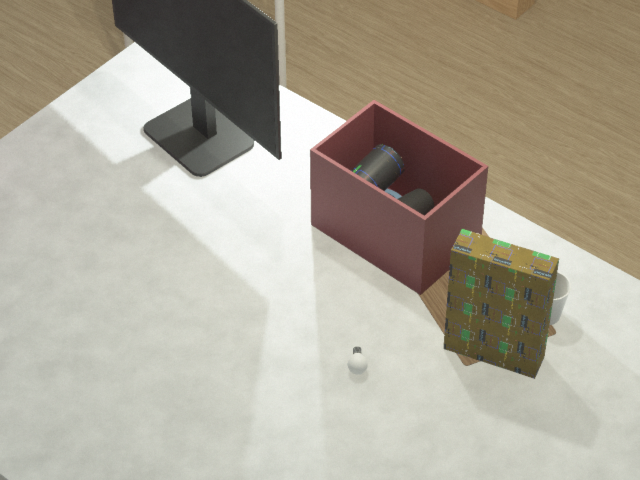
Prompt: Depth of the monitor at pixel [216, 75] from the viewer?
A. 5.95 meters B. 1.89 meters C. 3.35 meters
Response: C.

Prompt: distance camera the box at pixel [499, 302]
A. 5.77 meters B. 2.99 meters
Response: B.

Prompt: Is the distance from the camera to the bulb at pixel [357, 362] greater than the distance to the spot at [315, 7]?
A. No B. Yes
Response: A.

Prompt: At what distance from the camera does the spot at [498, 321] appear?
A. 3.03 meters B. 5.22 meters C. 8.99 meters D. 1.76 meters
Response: A.

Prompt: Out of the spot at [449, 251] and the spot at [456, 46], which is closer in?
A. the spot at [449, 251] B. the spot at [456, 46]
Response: A.

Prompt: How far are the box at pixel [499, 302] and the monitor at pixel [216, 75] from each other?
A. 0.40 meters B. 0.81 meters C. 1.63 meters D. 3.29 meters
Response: B.

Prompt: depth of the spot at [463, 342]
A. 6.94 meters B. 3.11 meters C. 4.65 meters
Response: B.

